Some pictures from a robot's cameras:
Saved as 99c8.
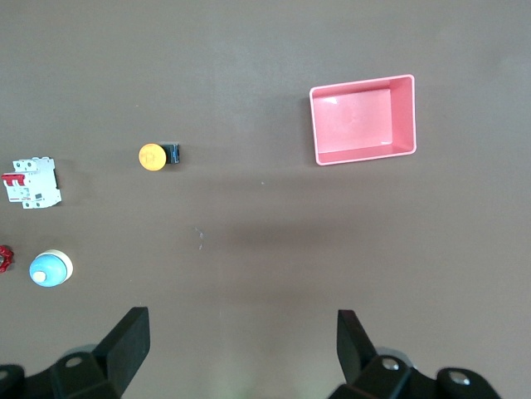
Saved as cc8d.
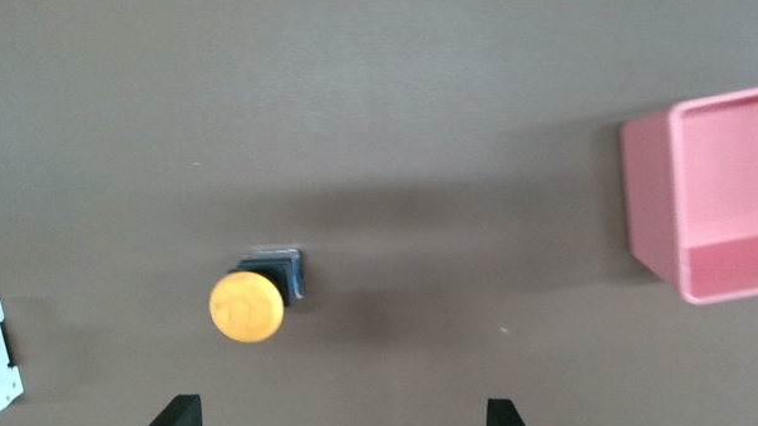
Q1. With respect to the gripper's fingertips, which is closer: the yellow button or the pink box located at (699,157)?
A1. yellow button

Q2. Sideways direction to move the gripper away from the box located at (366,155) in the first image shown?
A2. left

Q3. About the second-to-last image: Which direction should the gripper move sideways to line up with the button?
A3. left

